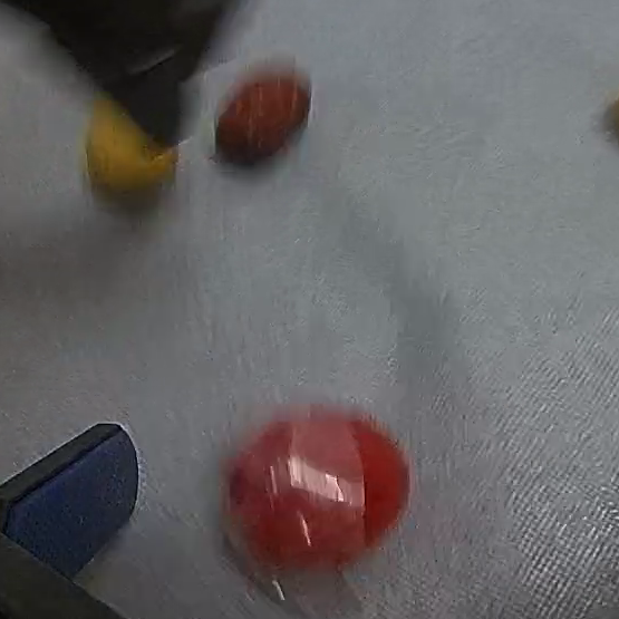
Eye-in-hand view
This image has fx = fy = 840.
In distance from the camera, the red wrapped fruit at pixel (318, 489) compared with the date at pixel (261, 116) is closer.
Vertical direction in the photo, the red wrapped fruit at pixel (318, 489) to the date at pixel (261, 116): up.
